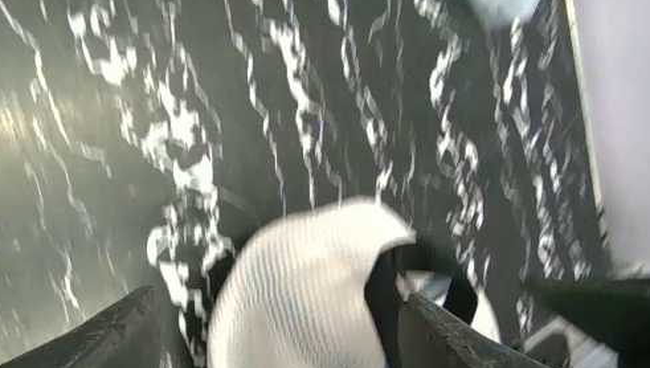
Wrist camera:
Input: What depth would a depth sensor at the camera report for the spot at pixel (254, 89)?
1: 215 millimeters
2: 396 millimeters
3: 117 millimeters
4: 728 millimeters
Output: 2: 396 millimeters
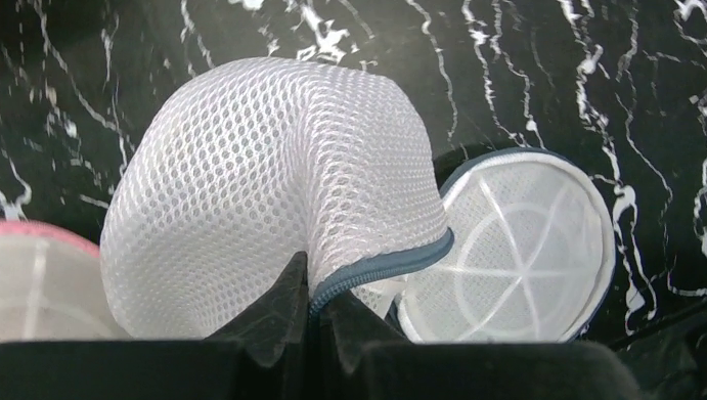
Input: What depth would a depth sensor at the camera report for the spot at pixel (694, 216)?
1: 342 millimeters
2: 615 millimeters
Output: 1: 342 millimeters
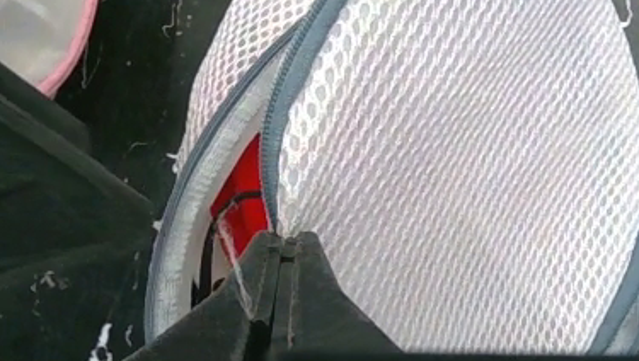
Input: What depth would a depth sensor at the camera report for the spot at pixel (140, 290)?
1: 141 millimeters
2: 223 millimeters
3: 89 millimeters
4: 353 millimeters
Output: 4: 353 millimeters
